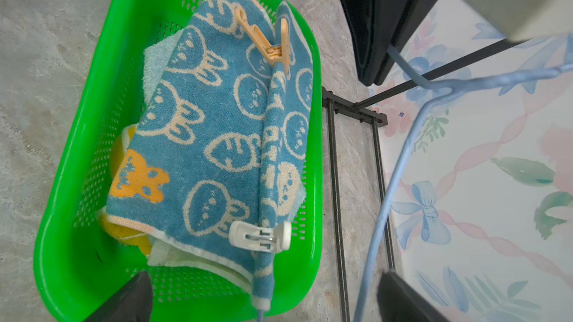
> Which way must the camera pan, right or left, for the pale teal terry towel near (156, 56) to leave the frame without ever passing the middle?
right
> To protect a centred gripper from the pale teal terry towel near (156, 56), on which side should a bumper pad go, right or left?
left
> Sorting the image centre and the perforated green plastic basket near (55, 231) by x ascending, which comes first, the centre or the object?
the object
> Would you be wrong to say the perforated green plastic basket near (55, 231) is in neither the centre nor the left of the picture?
yes
